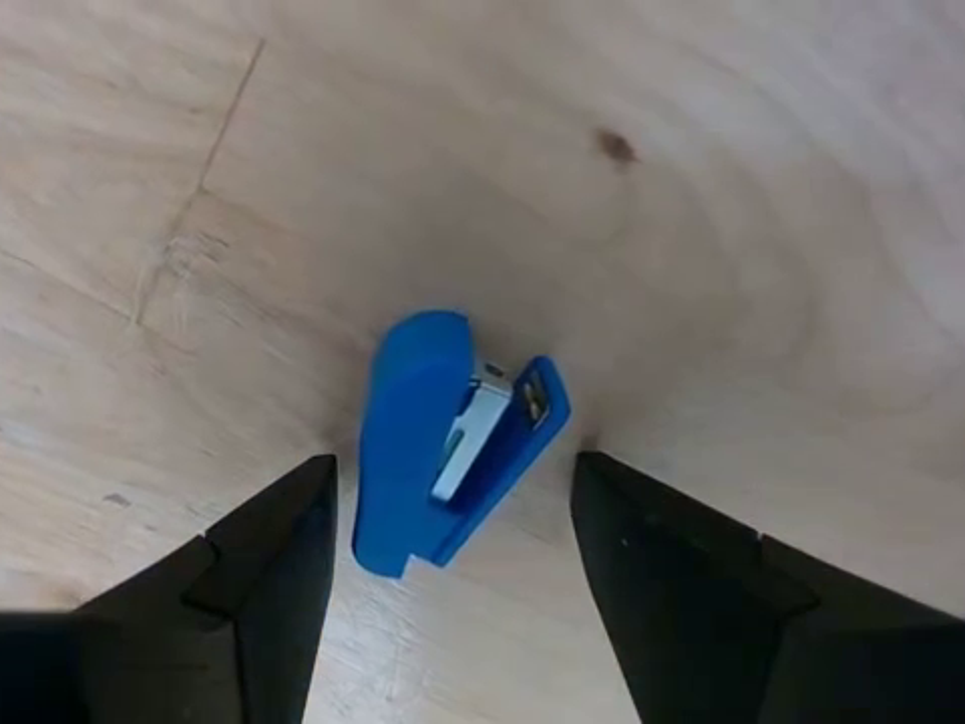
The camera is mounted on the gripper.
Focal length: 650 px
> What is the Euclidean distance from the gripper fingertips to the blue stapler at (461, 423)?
2.2 cm
